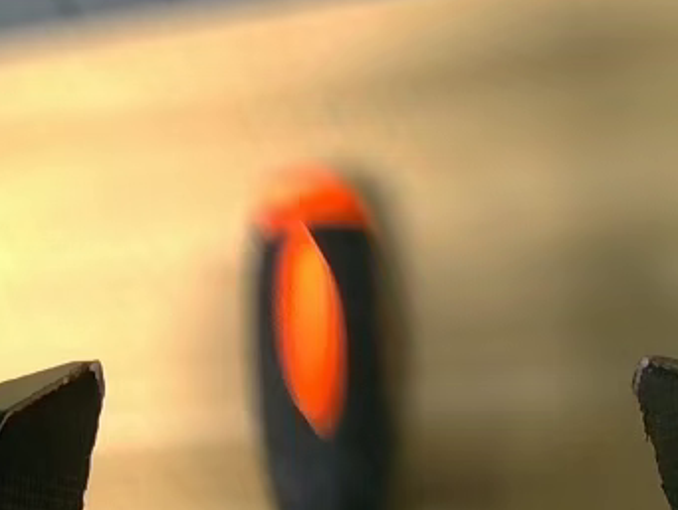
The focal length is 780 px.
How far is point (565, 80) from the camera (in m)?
0.169
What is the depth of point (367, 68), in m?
0.179
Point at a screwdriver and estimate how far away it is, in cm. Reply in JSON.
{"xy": [320, 296], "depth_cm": 14.0}
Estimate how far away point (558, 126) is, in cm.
16.5
